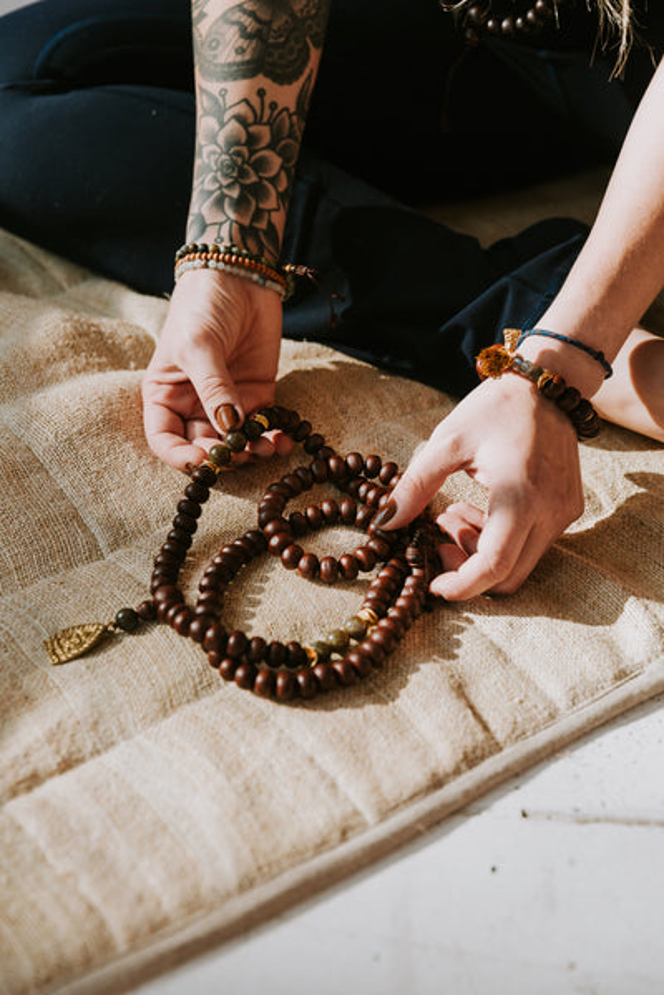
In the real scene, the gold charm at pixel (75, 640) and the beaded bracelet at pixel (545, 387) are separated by 0.270 m, point to point.
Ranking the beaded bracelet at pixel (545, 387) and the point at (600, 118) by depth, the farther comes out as the point at (600, 118).
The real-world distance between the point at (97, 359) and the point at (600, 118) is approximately 0.404 m.
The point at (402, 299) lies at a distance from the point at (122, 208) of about 0.208 m.
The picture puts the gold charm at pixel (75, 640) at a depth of 0.558 m.
